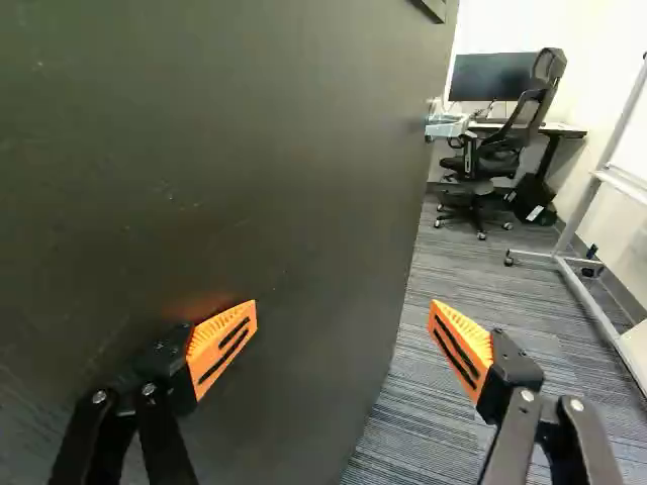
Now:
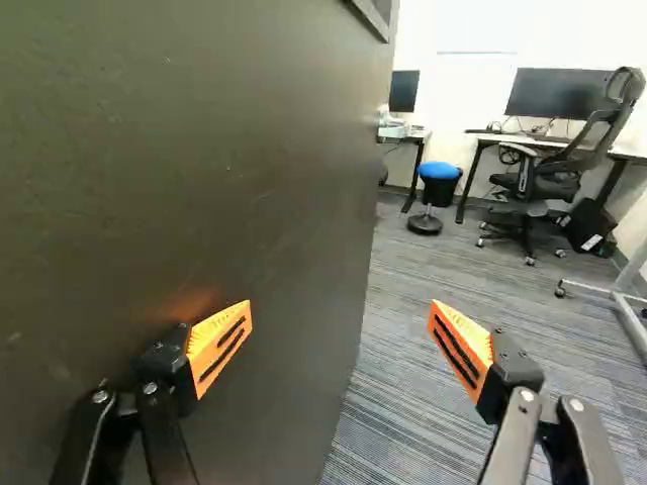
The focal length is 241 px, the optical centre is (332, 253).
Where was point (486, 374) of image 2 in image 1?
on the gripper
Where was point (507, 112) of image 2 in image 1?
[451, 98]
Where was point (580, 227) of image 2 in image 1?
[524, 201]
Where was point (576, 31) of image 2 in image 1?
[505, 16]
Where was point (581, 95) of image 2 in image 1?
[513, 77]
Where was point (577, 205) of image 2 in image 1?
[520, 180]
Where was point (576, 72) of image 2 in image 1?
[507, 55]
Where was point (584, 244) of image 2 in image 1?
[529, 215]
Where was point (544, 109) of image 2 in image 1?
[482, 93]
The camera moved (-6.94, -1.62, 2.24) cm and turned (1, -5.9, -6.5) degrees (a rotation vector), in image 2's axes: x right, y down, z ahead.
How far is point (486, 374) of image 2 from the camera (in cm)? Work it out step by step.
Same point in image 1: it moves with the camera, so can't triangulate
Estimated depth ≈ 11.4 cm
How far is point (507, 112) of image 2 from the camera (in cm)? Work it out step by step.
Same point in image 1: (451, 98)
Lens distortion: small
Without the rotation = (451, 98) rotated by (-1, 5.9, 6.5) degrees = (500, 111)
Parallax in x = 500 − 507 = -7 px, too small to triangulate
Estimated depth ≈ 215.5 cm
